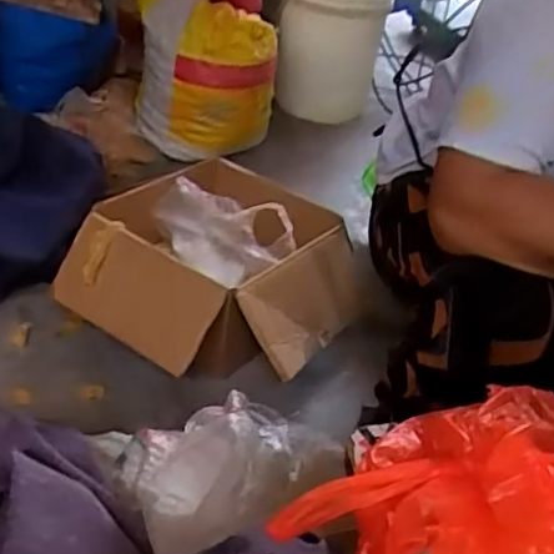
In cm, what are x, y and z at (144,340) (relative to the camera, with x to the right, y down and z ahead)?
(-20.4, 9.7, 112.8)

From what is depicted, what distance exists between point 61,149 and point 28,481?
66.1cm

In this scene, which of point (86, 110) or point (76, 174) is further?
point (86, 110)

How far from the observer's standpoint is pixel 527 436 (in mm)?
363

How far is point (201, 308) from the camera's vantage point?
1.071m

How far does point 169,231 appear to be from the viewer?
127.2 centimetres

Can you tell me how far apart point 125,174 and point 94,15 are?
15.85 inches

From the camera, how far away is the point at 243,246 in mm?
1237

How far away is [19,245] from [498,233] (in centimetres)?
94.3

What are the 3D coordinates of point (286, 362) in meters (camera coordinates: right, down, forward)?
(0.014, 0.128, 1.108)

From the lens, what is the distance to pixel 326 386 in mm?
1176

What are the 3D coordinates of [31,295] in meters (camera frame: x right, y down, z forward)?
(-0.414, 0.031, 1.236)

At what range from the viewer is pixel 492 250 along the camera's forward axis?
622 millimetres

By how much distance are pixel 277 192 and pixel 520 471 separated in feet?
3.235

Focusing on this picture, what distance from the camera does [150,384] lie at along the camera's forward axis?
1128mm

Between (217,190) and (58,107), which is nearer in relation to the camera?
(217,190)

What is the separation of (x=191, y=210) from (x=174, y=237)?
56 millimetres

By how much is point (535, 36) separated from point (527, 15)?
1.23 inches

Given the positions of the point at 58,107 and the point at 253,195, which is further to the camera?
the point at 58,107

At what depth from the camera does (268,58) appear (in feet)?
5.140

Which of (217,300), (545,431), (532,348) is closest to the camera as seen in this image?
(545,431)

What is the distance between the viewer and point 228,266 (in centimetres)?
126.3

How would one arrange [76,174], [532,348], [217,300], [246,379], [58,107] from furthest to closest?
[58,107], [76,174], [246,379], [217,300], [532,348]
